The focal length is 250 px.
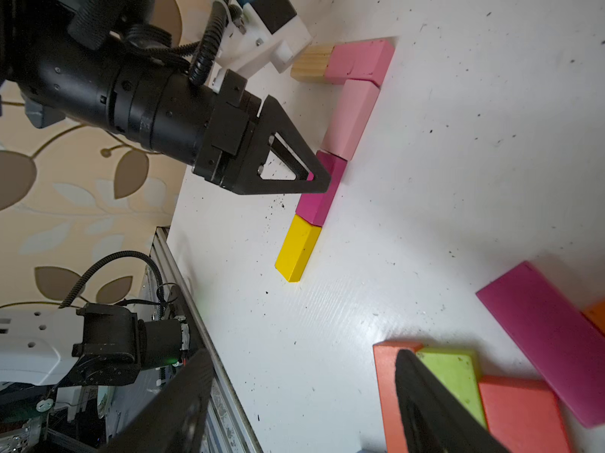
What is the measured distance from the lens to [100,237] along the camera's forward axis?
572 mm

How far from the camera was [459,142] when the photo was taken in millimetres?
163

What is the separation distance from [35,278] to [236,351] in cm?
53.3

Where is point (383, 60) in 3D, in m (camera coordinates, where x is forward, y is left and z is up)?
(0.202, -0.065, 0.125)

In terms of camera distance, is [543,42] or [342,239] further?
[342,239]

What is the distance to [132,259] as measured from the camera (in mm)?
636

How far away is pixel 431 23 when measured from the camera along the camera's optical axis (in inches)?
7.30

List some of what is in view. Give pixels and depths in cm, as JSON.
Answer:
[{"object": "green block", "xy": [454, 376], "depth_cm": 13.9}, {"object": "pale pink block", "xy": [351, 117], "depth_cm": 21.2}, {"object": "magenta block", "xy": [319, 196], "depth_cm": 22.7}, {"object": "plain wood block", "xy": [310, 64], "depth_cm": 25.8}, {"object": "orange block", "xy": [383, 384], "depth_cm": 16.4}, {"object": "yellow block", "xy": [298, 248], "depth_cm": 23.9}]

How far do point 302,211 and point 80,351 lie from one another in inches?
12.59

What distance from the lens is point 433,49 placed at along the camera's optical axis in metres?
0.182

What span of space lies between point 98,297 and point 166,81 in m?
0.665

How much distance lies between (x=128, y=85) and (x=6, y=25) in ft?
0.215

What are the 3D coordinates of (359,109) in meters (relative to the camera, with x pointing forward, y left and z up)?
(0.208, -0.047, 0.090)

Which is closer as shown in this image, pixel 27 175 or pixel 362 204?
pixel 362 204

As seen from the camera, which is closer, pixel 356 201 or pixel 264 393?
pixel 356 201

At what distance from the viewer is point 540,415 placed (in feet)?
0.380

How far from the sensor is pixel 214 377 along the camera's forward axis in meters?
0.339

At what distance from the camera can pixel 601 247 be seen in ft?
0.384
